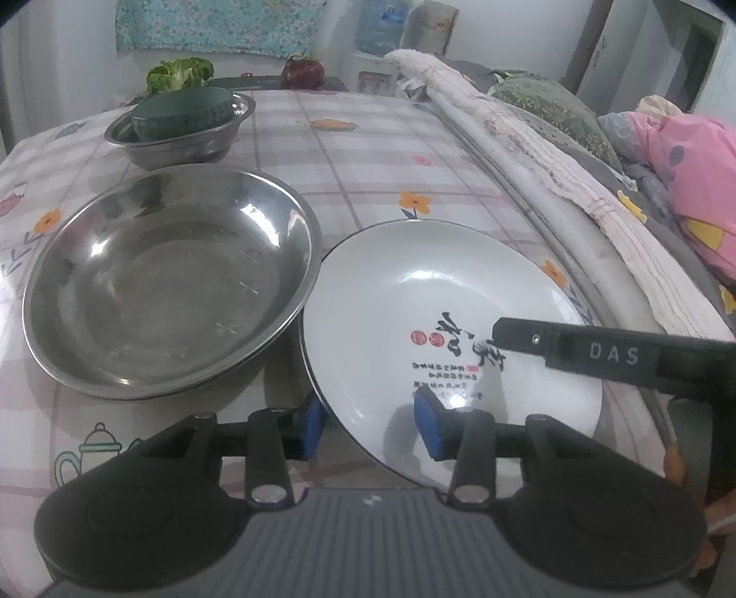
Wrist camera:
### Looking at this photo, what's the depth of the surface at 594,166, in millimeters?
421

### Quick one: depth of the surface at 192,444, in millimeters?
74

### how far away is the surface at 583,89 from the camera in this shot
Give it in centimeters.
175.0

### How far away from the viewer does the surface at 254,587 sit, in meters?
0.036

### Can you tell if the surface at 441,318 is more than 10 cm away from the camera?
yes

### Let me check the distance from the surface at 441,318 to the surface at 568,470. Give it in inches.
6.1

